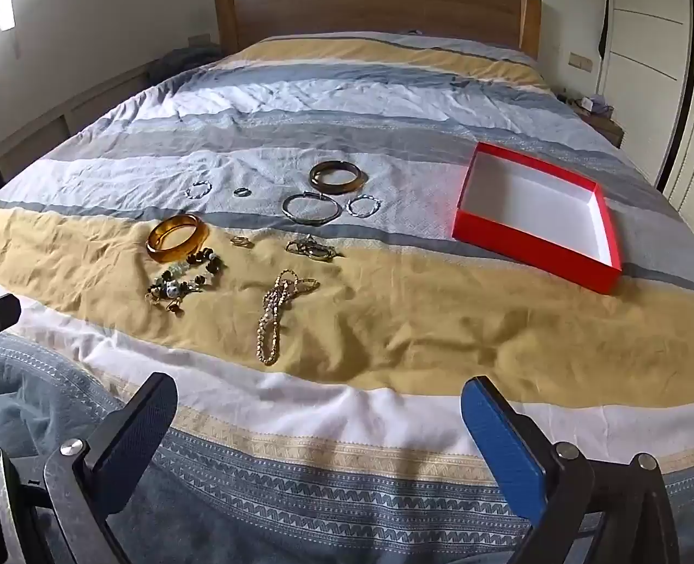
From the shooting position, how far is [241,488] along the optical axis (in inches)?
7.10

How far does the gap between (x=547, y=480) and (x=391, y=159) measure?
487 millimetres

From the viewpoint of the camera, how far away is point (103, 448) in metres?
0.058

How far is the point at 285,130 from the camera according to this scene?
590 mm

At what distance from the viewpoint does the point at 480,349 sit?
0.862 ft

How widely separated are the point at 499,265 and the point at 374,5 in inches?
70.08

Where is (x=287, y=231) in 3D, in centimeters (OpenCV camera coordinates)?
(-6.7, -5.6, 37.0)

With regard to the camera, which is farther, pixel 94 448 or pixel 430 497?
pixel 430 497

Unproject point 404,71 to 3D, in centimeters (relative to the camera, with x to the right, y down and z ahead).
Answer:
(22.6, -77.2, 105.3)

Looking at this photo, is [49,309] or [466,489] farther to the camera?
[49,309]

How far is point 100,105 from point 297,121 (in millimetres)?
1530

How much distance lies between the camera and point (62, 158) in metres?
0.589

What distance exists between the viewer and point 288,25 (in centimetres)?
148.0

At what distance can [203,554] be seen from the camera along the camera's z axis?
0.466ft

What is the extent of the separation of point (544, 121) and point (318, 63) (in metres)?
0.895

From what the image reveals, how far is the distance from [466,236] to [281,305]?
0.209 metres

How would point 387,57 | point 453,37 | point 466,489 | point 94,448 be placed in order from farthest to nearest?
point 453,37, point 387,57, point 466,489, point 94,448

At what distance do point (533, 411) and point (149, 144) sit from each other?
0.804 metres

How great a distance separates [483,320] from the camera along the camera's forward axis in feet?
0.920

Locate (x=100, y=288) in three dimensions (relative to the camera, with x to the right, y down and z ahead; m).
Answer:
(-0.273, 0.007, 0.300)

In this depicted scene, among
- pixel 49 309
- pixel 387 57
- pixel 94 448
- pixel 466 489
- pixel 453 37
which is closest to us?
pixel 94 448

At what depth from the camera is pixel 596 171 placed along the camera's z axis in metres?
0.533

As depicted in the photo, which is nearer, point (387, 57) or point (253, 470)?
point (253, 470)
